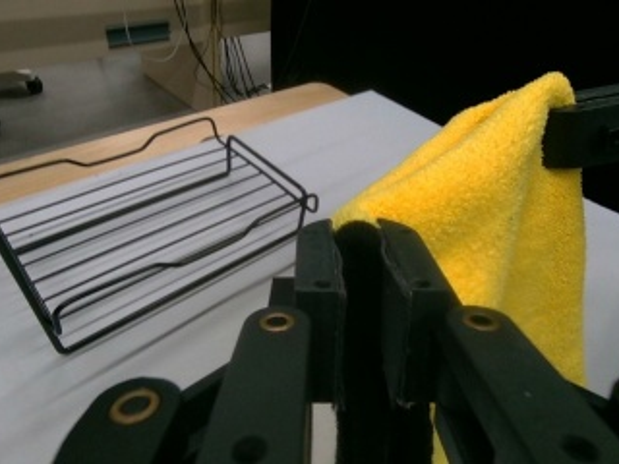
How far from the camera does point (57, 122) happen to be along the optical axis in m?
1.593

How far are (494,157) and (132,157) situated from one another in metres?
0.410

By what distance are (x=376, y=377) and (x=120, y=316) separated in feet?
0.796

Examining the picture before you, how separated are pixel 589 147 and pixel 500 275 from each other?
67 millimetres

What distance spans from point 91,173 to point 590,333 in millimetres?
465

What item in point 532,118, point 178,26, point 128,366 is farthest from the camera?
point 178,26

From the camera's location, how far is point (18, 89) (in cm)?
173.4

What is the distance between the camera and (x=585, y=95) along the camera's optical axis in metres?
0.165

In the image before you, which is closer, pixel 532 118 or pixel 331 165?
pixel 532 118

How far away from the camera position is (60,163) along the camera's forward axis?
17.07 inches

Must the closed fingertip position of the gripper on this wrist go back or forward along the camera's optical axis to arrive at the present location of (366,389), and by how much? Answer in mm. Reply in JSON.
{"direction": "back", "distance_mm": 27}

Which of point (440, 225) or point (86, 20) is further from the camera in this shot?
point (86, 20)

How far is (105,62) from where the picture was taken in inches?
80.49

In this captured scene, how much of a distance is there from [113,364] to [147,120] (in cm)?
159.8

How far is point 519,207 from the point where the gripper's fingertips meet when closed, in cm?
7.9

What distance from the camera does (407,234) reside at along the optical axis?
0.097 m

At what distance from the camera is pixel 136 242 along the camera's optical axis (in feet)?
1.107

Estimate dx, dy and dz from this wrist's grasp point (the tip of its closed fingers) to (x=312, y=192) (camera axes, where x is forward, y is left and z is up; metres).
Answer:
(0.303, 0.007, 0.047)

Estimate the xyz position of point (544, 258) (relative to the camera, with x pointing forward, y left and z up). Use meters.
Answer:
(0.170, -0.096, -0.011)

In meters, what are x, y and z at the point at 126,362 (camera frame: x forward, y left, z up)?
(0.259, 0.113, -0.081)

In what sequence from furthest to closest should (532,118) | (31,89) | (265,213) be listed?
(31,89), (265,213), (532,118)

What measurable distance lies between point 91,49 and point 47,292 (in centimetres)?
126.6

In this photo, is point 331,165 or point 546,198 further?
point 331,165

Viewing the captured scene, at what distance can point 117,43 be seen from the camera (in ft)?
4.350

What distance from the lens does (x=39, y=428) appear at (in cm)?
22.4

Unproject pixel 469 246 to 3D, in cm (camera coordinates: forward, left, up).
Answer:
(12.5, -4.8, -0.4)

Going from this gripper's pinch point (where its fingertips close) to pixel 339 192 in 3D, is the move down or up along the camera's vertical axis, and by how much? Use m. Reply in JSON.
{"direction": "up", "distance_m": 0.047}
